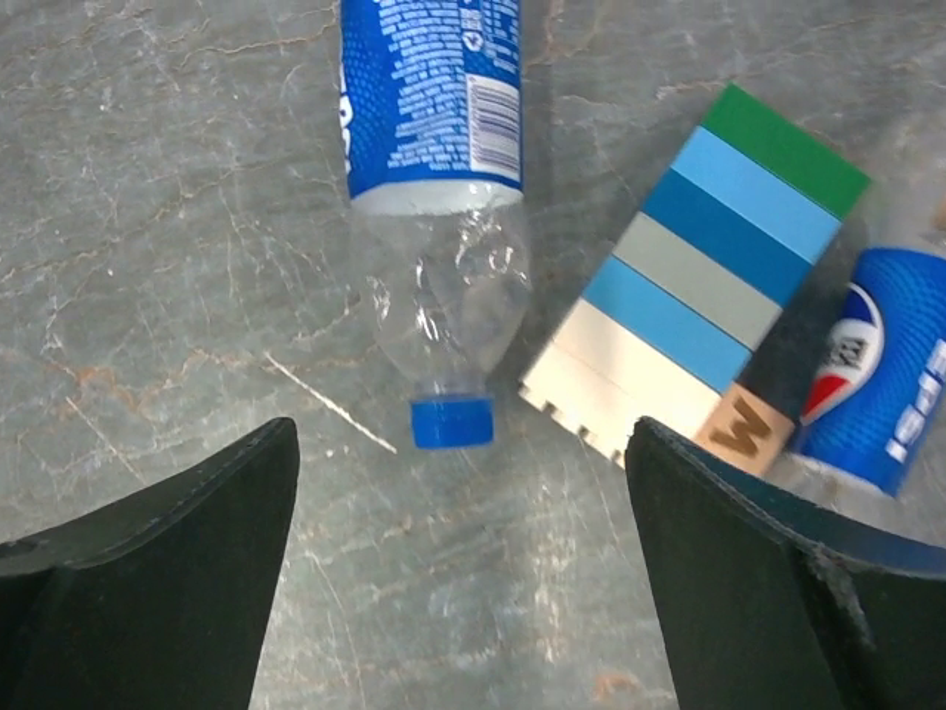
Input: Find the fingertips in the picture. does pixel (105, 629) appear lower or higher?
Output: lower
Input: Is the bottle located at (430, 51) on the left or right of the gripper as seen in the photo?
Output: left
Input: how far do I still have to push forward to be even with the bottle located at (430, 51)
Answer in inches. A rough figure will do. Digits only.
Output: 5
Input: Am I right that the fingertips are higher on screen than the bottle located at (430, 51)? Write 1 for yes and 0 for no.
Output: 0
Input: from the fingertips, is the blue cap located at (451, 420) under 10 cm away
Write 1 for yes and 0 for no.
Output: 1
